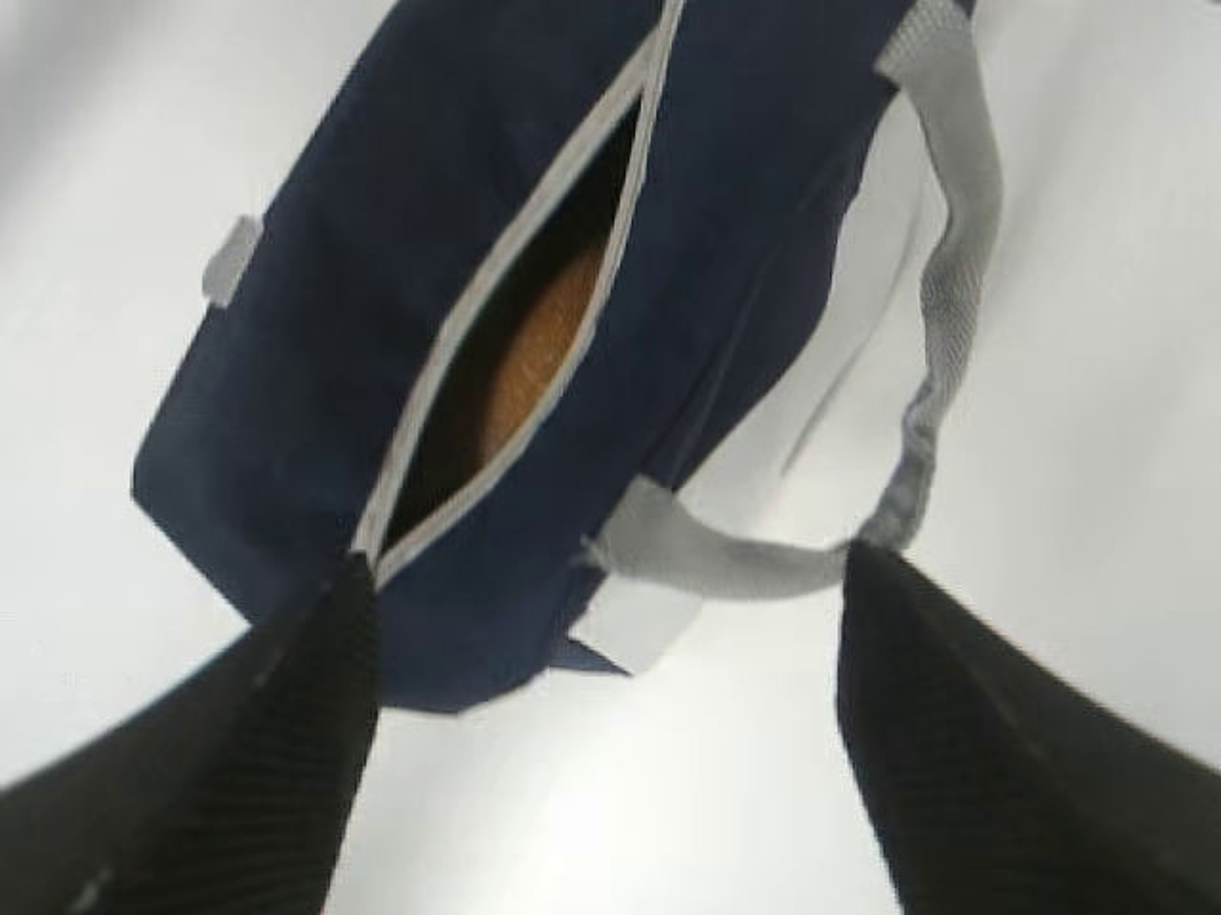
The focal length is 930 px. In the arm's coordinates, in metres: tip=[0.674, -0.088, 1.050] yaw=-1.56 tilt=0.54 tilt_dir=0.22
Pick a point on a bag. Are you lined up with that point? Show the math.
Bag: pixel (443, 296)
Where the gripper would land: (674, 549)
Offset right in the image ≈ -0.041 m
Offset up in the image ≈ 0.060 m
Image right, in the arm's axes = (cos(yaw), sin(yaw)) = (cos(-1.56), sin(-1.56)) = (0.011, -1.000)
Image up, in the arm's axes = (-sin(yaw), cos(yaw)) = (1.000, 0.011)
Move = offset right · image right + offset up · image up = -0.041 · (0.011, -1.000) + 0.060 · (1.000, 0.011) = (0.060, 0.042) m
New position = tip + move = (0.674, -0.088) + (0.060, 0.042) = (0.734, -0.046) m
Distance to move = √(0.060² + 0.042²) = 0.073 m
Lined up (within 0.02 m)? 0.073 ≥ 0.02, so no
